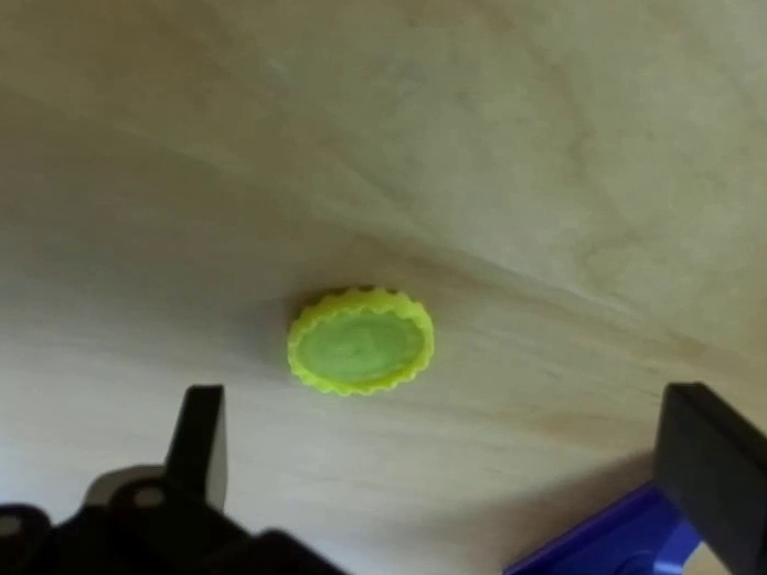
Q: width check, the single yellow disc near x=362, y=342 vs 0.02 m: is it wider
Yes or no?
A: Yes
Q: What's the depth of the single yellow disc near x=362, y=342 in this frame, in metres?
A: Approx. 0.173 m
